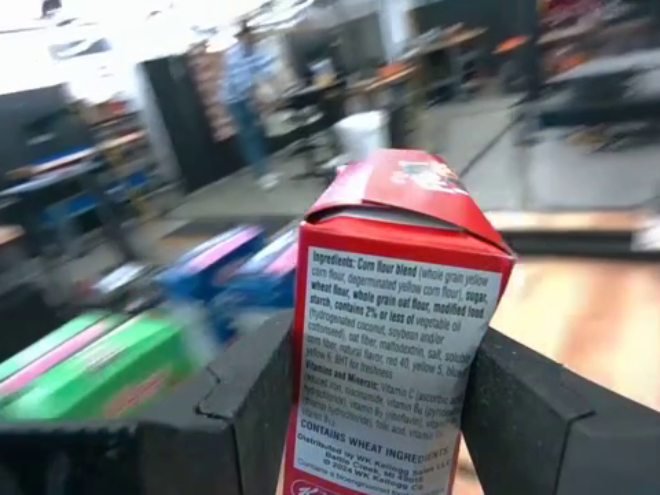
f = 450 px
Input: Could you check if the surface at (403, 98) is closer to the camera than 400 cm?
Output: Nope.
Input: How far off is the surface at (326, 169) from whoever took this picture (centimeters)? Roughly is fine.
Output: 482 cm.
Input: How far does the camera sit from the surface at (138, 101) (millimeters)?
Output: 5130 mm.
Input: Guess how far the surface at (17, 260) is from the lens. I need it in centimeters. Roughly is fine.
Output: 269 cm.
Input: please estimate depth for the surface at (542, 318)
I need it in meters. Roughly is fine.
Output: 0.57 m.
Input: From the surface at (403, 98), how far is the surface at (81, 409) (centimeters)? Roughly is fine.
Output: 556 cm.
